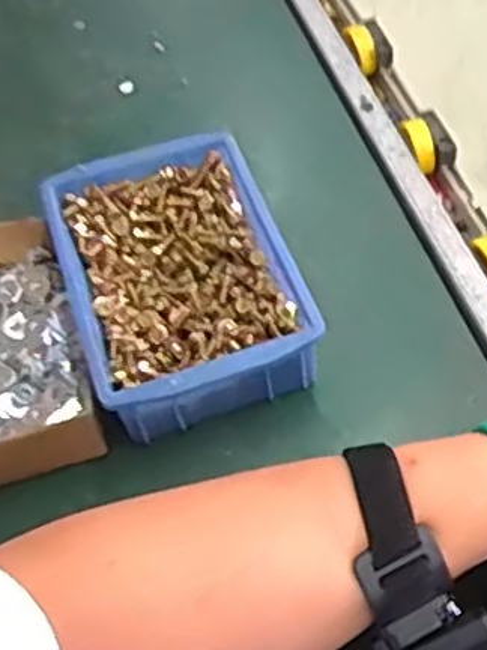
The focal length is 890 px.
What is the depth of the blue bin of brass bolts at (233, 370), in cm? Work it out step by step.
Edge pixels: (135, 149), (226, 413)
Real span ≈ 18.2 cm
Apparent span = √((226 - 135)² + (413 - 149)²) = 279 px
Depth = focal length × real span / apparent span = 890 × 18.2 / 279 = 58.1 cm
